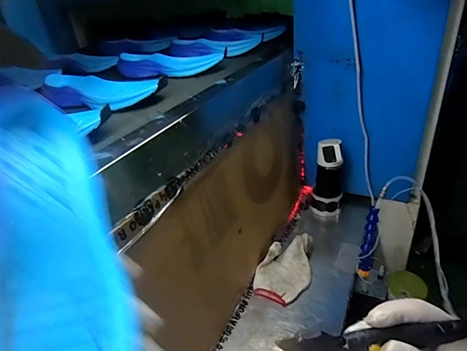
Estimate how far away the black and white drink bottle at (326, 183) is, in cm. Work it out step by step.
Edge pixels: (334, 138), (325, 217)
Actual span ~ 20.7 cm
Apparent span = sqrt((334 - 325)**2 + (217 - 138)**2) = 80 px
Focal length ~ 330 px
Depth = focal length * actual span / apparent span = 330 * 20.7 / 80 = 85.4 cm
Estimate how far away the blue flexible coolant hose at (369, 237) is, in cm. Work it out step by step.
Edge pixels: (376, 207), (362, 278)
Actual span ~ 14.9 cm
Apparent span = sqrt((376 - 362)**2 + (278 - 207)**2) = 72 px
Depth = focal length * actual span / apparent span = 330 * 14.9 / 72 = 68.3 cm
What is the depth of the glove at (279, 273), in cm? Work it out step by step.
Edge pixels: (311, 236), (256, 294)
Actual span ~ 17.3 cm
Apparent span = sqrt((311 - 256)**2 + (294 - 236)**2) = 80 px
Depth = focal length * actual span / apparent span = 330 * 17.3 / 80 = 71.4 cm
